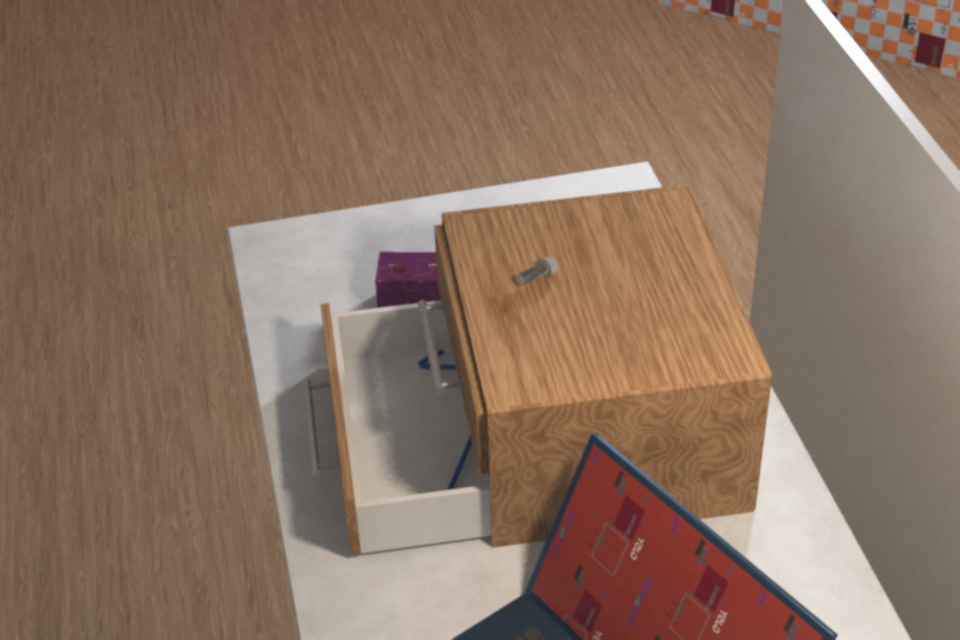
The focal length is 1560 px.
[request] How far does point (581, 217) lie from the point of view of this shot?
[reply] 1.99 m
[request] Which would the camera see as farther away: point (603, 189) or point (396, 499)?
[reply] point (603, 189)
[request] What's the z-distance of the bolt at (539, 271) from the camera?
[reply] 1.88 m
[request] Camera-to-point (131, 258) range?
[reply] 3.56 m
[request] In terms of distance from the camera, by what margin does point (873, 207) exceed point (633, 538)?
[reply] 0.48 m
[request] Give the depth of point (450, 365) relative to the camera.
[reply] 2.09 m
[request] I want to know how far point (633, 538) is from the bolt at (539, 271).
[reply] 0.37 m
